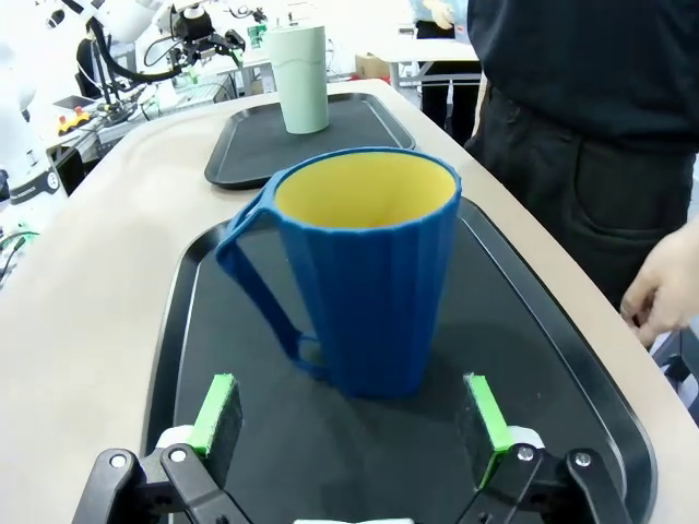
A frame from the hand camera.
camera range to point [561, 173]:
36.8 cm.
nearest pick (point [106, 18], point [569, 348]):
Point [569, 348].
lens-to-point [236, 309] distance:
27.9 cm.
deeper object, point [129, 122] vs point [412, 128]:
Point [129, 122].
